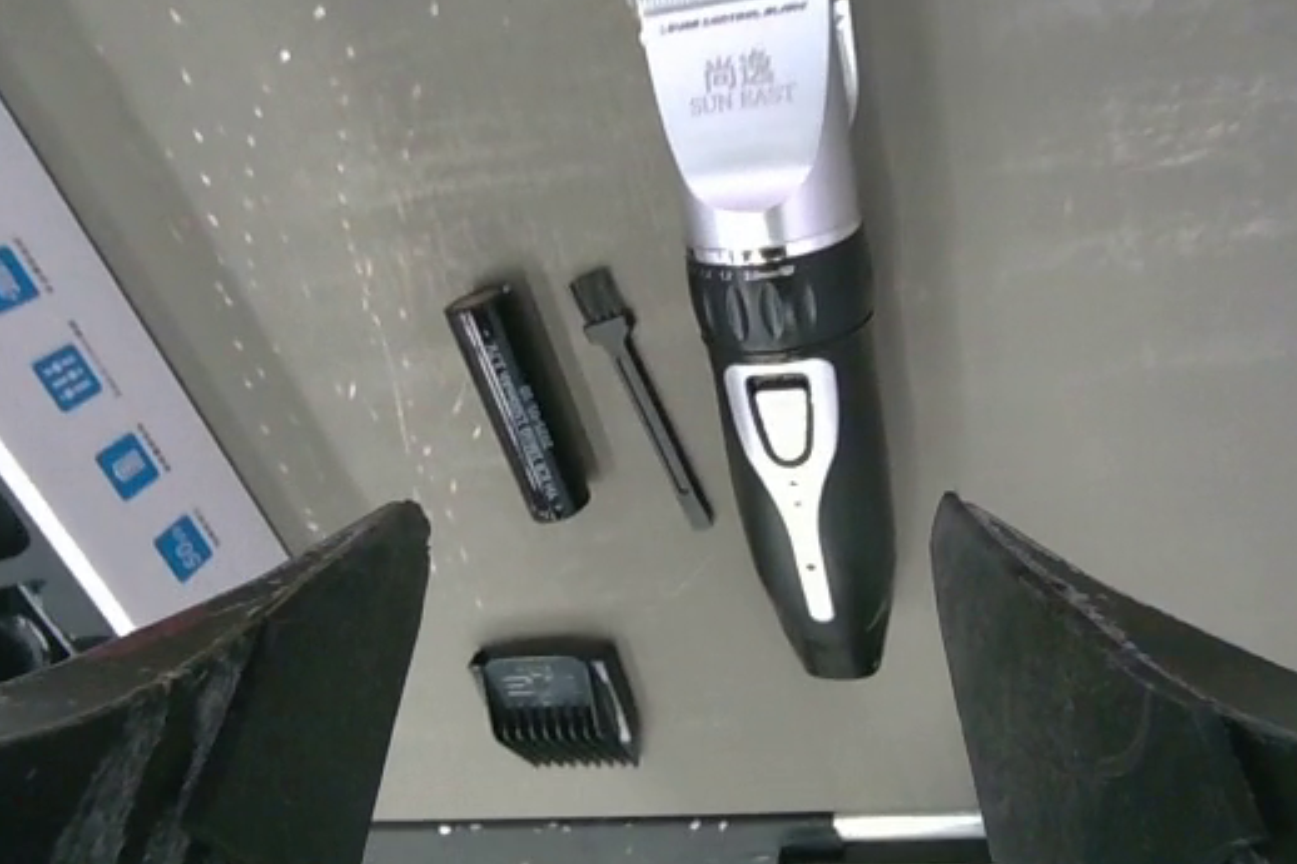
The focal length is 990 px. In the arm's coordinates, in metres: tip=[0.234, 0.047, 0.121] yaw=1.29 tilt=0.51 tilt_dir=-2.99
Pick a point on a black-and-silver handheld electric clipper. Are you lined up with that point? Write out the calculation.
Black-and-silver handheld electric clipper: pixel (744, 36)
Going straight down, the gripper lands at: (755, 352)
Gap right in the image ≈ -0.006 m
Gap up in the image ≈ 0.064 m
Image right, in the arm's axes = (cos(yaw), sin(yaw)) = (cos(1.29), sin(1.29)) = (0.277, 0.961)
Image up, in the arm's axes = (-sin(yaw), cos(yaw)) = (-0.961, 0.277)
Move = gap right × image right + gap up × image up = -0.006 × (0.277, 0.961) + 0.064 × (-0.961, 0.277) = (-0.063, 0.012) m
Target = tip + move = (0.234, 0.047) + (-0.063, 0.012) = (0.171, 0.059) m
Length of the move = √((-0.063)² + 0.012²) = 0.064 m
Lined up (within 0.02 m)? 0.064 ≥ 0.02, so no
